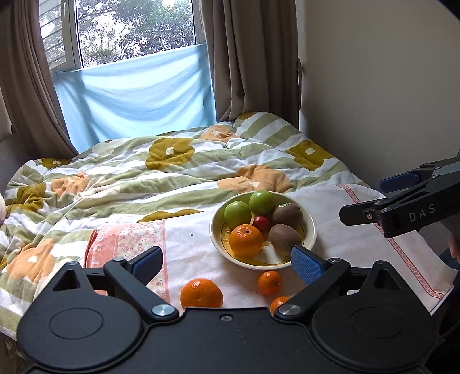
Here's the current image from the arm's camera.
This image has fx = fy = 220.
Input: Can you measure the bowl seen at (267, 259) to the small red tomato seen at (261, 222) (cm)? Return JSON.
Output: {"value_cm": 7.2}
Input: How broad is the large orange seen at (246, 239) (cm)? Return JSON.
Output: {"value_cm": 5.6}
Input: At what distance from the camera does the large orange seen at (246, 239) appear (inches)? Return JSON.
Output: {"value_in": 13.7}
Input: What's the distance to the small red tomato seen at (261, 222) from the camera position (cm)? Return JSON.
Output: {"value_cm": 40.1}
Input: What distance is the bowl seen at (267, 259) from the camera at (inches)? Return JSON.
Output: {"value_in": 14.3}
